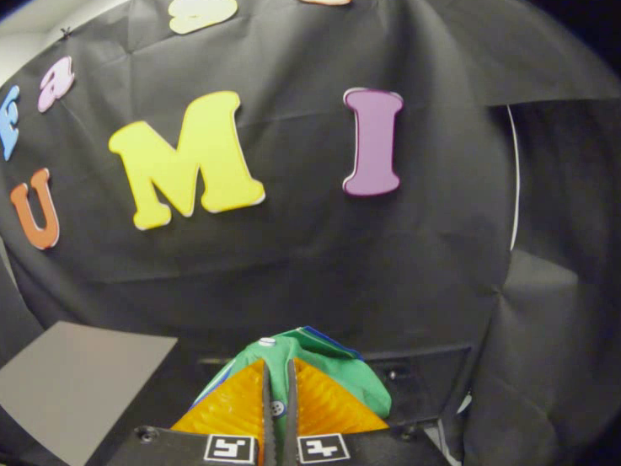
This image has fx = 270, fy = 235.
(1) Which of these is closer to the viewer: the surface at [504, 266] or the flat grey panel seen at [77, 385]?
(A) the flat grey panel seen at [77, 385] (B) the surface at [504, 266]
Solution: A
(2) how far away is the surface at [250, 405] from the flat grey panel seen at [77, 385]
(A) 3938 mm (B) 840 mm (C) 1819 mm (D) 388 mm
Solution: D
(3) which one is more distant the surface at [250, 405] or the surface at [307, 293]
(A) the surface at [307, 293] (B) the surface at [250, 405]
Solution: A
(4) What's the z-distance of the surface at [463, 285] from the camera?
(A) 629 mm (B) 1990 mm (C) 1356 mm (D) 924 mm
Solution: A
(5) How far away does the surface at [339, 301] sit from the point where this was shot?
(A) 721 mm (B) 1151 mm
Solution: A
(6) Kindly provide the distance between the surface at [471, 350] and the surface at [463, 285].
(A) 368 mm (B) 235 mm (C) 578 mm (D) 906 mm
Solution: B
